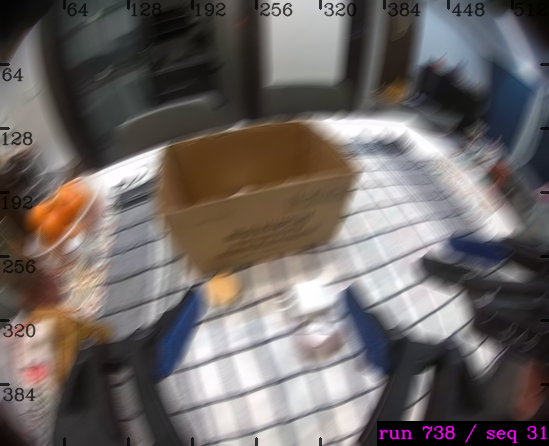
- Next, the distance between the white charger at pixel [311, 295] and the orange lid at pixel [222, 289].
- About 11.6cm
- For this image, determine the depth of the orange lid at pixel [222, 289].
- About 25.6cm
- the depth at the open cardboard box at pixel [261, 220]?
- About 23.6cm
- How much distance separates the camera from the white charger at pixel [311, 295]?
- About 26.6cm
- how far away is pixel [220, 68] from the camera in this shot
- About 117.5cm
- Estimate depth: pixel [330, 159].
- About 28.0cm
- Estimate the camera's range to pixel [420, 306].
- About 26.4cm
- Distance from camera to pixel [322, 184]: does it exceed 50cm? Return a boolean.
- False
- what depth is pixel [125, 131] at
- About 49.8cm
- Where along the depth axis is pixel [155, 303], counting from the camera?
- About 27.7cm
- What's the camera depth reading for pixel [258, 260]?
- About 31.3cm
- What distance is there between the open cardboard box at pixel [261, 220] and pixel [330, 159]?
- About 13.9cm
